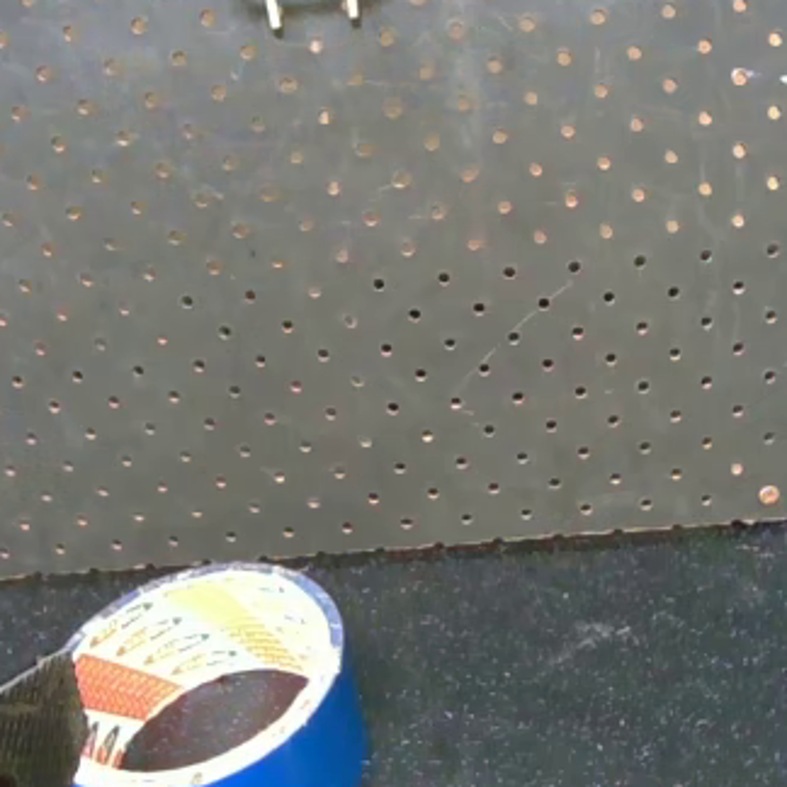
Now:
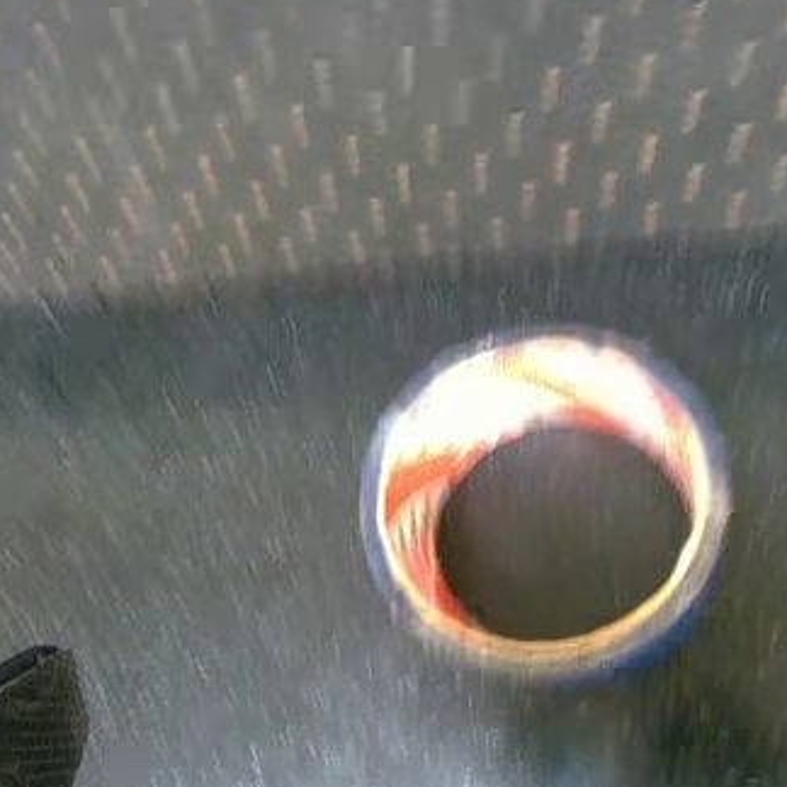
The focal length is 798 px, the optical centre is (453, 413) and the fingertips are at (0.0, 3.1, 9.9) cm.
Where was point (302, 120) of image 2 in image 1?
[93, 444]
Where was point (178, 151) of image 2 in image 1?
out of view
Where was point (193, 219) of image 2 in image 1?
out of view
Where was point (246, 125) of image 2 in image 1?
[50, 445]
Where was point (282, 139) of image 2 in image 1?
[75, 458]
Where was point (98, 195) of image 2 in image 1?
out of view
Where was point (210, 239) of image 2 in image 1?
out of view
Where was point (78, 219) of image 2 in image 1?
out of view
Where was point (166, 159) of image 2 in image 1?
out of view
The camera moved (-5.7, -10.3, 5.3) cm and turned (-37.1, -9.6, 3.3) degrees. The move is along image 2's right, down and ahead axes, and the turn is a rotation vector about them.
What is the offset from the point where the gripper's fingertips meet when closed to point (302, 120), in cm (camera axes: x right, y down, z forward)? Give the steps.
In image 1: (93, 444)
Lens distortion: small
With the camera's turn undone = (93, 444) rotated by (37.1, 9.6, -3.3) degrees = (180, -103)
Shift in y = -103 - 120 = -223 px
Pixels from centre = -103 - 413 = -516 px
Depth = (focal length × move down - pixels from centre × move ahead) / shift = (798 × (-10.3) - (-516) × 5.3) / (-223) = (-8219.4 - (-2734.8)) / (-223) = -5484.6 / (-223) = 24.6 cm
Right of the camera = (x - centre x) × depth / focal length = (302 - 453) × 24.6 / 798 = -4.7 cm
Down from the camera = (y - centre y) × depth / focal length = (120 - 413) × 24.6 / 798 = -9.0 cm
From the fingertips = (right, down, depth) - fingertips = (-4.7, -9.0, 24.6) - (0.0, 3.1, 9.9) = (-4.7, -12.1, 14.7) cm
Between the fingers? no
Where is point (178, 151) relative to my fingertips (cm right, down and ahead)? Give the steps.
In image 1: out of view, so can't triangulate
Depth by eye ≈ 26.0 cm
Right of the camera = (x - centre x) × depth / focal length = (178 - 453) × 26.0 / 798 = -9.0 cm
Down from the camera = (y - centre y) × depth / focal length = (151 - 413) × 26.0 / 798 = -8.5 cm
From the fingertips = (right, down, depth) - fingertips = (-9.0, -8.5, 26.0) - (0.0, 3.1, 9.9) = (-9.0, -11.6, 16.1) cm
Between the fingers? no
